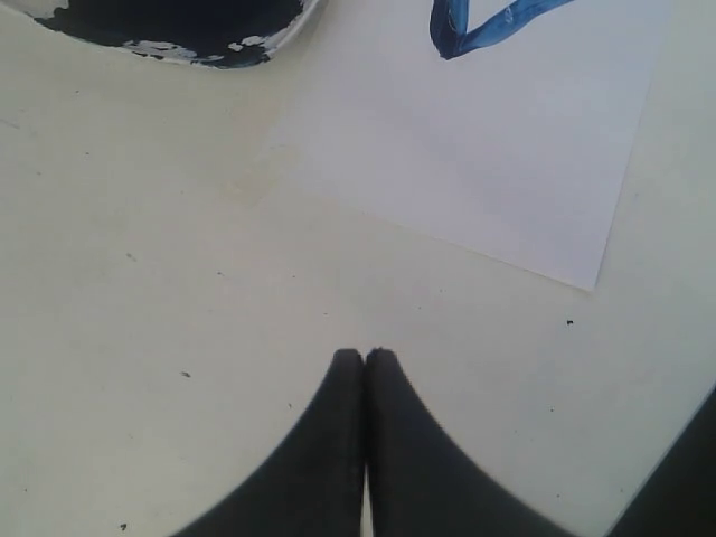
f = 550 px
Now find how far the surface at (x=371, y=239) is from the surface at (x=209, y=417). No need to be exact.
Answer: 13 cm
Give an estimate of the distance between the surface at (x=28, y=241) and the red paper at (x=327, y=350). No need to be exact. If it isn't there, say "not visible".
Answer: not visible
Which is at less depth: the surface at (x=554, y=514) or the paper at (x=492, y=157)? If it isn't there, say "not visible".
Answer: The surface at (x=554, y=514)
